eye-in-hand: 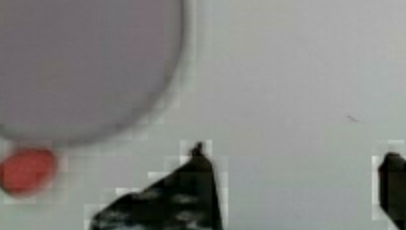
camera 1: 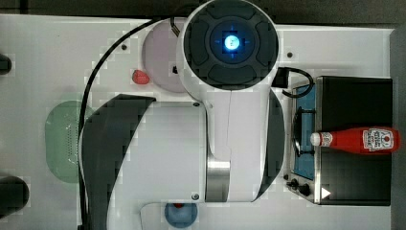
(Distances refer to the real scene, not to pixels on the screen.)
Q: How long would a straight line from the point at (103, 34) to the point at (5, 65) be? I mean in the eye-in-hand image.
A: Around 8 cm.
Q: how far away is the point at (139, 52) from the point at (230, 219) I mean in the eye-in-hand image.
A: Around 16 cm.
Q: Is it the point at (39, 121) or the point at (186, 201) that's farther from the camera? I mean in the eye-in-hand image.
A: The point at (39, 121).
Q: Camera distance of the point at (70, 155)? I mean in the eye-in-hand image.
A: Around 53 cm.
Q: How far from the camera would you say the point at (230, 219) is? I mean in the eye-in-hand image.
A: Around 54 cm.
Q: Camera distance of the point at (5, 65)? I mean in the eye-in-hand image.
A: Around 49 cm.
